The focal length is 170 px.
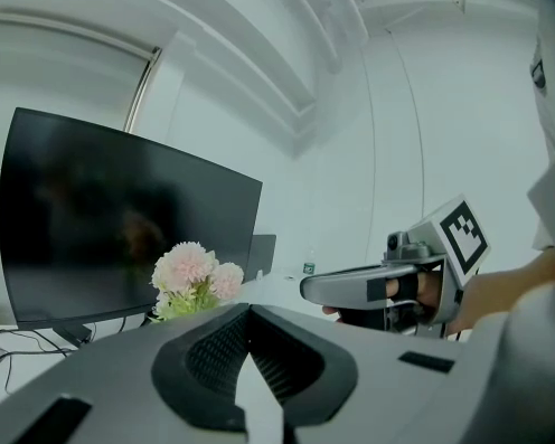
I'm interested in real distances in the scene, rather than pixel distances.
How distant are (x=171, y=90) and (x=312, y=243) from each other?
111.0cm

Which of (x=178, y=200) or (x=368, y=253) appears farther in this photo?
(x=368, y=253)

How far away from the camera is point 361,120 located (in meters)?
1.020

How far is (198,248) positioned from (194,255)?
12 millimetres

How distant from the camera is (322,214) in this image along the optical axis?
1133mm

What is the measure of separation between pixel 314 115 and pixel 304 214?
74.6cm

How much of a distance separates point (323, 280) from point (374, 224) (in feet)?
3.253

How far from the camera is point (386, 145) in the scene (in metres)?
0.952

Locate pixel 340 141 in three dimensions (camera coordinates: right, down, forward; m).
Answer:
(0.442, -0.546, 1.088)

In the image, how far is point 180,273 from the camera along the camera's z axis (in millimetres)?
185

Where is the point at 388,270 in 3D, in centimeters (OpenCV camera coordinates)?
(9.8, 4.1, 13.5)

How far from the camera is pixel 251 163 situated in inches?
31.66

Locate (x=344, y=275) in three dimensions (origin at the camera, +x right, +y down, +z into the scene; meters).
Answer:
(0.059, 0.046, 0.143)

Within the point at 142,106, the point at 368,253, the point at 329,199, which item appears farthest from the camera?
the point at 329,199

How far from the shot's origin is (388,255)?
0.189 m

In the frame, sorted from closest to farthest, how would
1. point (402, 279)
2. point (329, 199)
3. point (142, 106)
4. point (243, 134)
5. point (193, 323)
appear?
point (193, 323) → point (402, 279) → point (142, 106) → point (243, 134) → point (329, 199)

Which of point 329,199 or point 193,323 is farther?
point 329,199

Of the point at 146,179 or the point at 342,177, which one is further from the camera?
the point at 342,177

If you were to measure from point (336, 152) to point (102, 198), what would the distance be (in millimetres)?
1222

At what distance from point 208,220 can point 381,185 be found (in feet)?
3.322

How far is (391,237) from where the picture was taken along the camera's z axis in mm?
187

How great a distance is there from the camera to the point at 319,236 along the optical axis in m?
1.137

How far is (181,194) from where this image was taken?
0.311m
